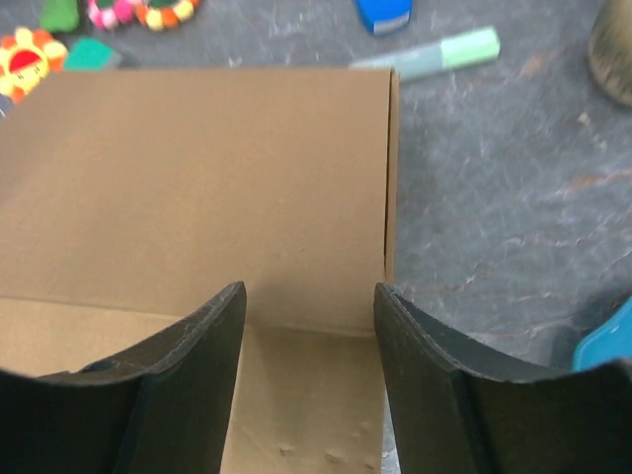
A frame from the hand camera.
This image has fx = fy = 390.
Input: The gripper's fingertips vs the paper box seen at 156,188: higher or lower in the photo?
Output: lower
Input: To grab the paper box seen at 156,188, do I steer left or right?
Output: left
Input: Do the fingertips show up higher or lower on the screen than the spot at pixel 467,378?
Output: higher
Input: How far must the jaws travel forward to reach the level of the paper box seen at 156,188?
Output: 2.7 inches
